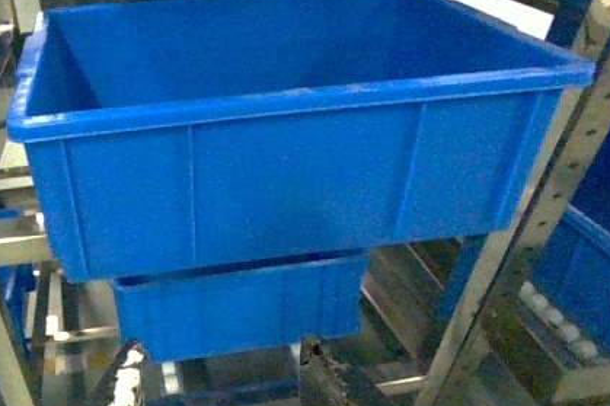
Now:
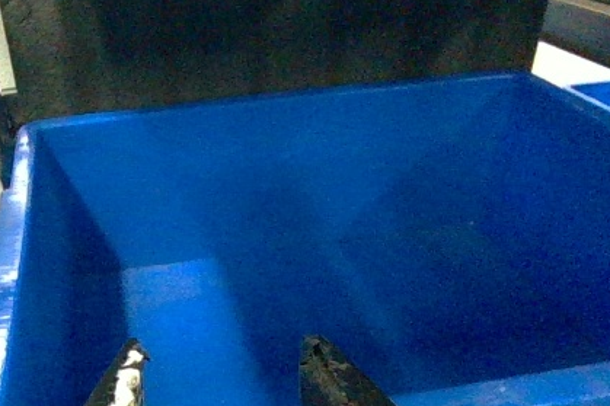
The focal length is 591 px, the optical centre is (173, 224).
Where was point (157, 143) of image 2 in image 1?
[137, 27]
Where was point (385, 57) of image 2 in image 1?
out of view
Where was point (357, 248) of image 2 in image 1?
hidden
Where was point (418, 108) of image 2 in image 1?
[327, 7]
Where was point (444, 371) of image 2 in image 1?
hidden
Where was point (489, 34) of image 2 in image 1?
out of view
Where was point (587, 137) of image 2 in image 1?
[435, 17]
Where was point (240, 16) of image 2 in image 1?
out of view
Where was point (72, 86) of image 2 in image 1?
out of view
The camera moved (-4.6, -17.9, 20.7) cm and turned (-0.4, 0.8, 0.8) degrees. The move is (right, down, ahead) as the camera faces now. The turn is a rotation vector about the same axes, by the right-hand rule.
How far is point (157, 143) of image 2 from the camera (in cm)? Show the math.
Match in image 1: (137, 27)
Lens distortion: small
Without the rotation = (137, 27) rotated by (0.4, -0.8, -0.8) degrees = (126, 23)
Parallax in y = 23 - 143 = -120 px
Pixels from centre = 23 - 224 = -201 px
Depth = (focal length × move down - pixels from centre × move ahead) / parallax = (591 × (-17.9) - (-201) × 20.7) / (-120) = (-10578.9 - (-4160.7)) / (-120) = -6418.2 / (-120) = 53.5 cm
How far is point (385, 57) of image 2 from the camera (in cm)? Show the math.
Match in image 1: out of view, so can't triangulate
Estimated depth ≈ 53.7 cm
